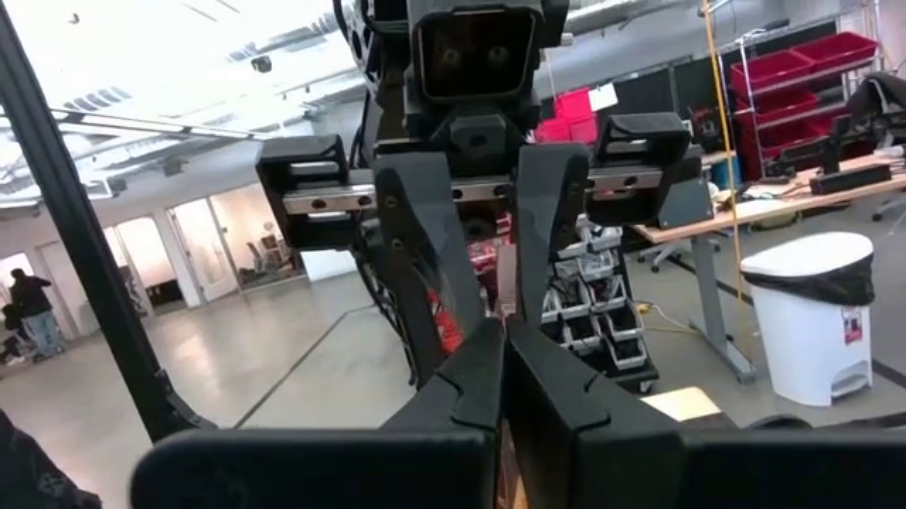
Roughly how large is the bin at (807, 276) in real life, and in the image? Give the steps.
Real span ≈ 64.8 cm
Edges: (801, 237), (843, 395)
Span in the image = √((843 − 801)² + (395 − 237)²) = 163 px
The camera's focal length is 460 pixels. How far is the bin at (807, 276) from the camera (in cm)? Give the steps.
Depth = focal length × real span / span in the image = 460 × 64.8 / 163 = 182.9 cm
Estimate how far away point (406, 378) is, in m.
2.946
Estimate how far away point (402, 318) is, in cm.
52.7
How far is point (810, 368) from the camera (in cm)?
179.7
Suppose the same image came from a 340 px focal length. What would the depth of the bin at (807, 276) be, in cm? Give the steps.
Depth = focal length × real span / span in the image = 340 × 64.8 / 163 = 135.2 cm
